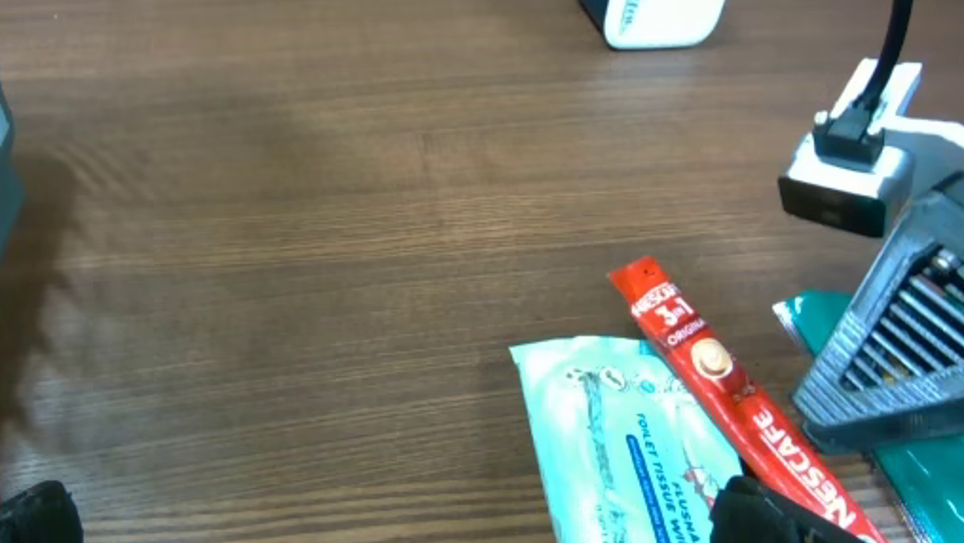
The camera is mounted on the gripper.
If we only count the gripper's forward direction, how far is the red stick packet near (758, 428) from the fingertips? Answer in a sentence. In the gripper's forward direction, the gap from the tips to the red stick packet near (758, 428) measures 10.7 centimetres.
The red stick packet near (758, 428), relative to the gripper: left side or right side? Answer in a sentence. Horizontally, the red stick packet near (758, 428) is offset from the gripper to the right.
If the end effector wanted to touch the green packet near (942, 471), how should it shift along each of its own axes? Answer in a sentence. The TCP reaches the green packet near (942, 471) after a tool-frame translation of 20.7 centimetres to the right, 8.9 centimetres down and 10.8 centimetres forward.
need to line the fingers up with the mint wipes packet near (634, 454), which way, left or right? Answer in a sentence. With respect to the fingers, the mint wipes packet near (634, 454) is located on the right.
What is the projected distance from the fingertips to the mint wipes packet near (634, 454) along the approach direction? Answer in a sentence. The mint wipes packet near (634, 454) lies ahead of the gripper tips, along the gripper axis, by 9.8 centimetres.
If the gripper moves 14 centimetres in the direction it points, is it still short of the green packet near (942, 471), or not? No.
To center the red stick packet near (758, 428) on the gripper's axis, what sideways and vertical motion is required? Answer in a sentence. The in-plane displacement from the gripper axis to the red stick packet near (758, 428) amounts to 13.1 centimetres to the right and 6.8 centimetres down.
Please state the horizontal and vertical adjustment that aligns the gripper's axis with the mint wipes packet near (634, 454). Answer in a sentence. The sideways and vertical offset from the gripper's axis to the mint wipes packet near (634, 454) is 8.3 centimetres to the right and 7.2 centimetres down.
